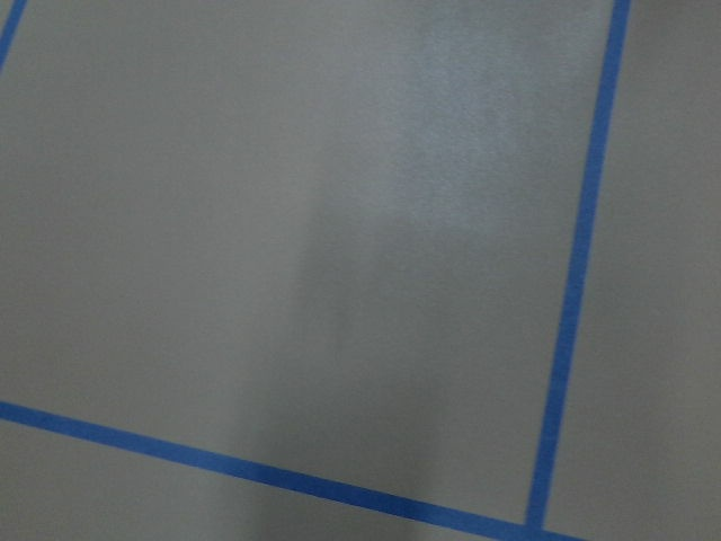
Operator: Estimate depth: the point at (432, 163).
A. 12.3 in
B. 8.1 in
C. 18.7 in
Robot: A
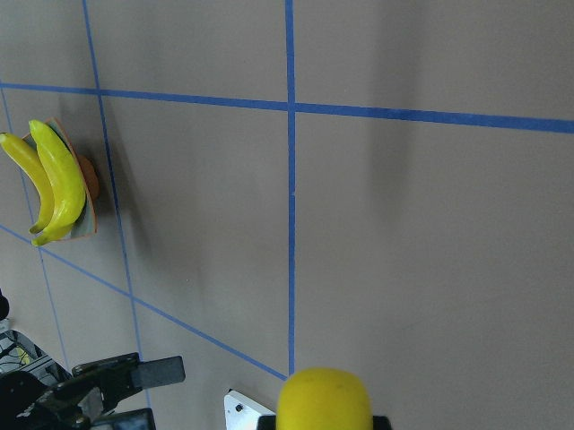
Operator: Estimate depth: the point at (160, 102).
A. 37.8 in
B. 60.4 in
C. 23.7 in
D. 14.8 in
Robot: C
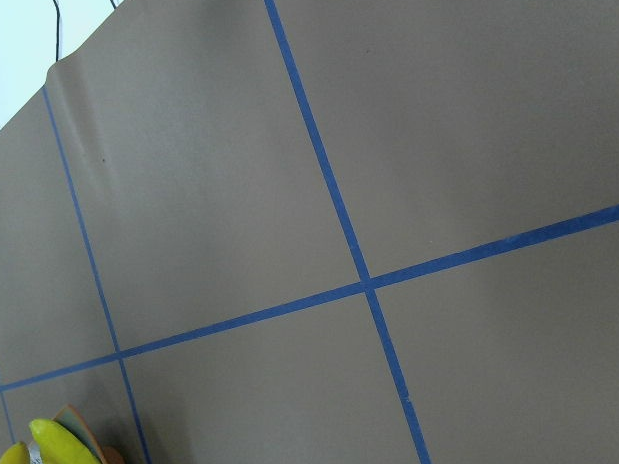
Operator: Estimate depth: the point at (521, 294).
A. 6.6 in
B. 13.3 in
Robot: B
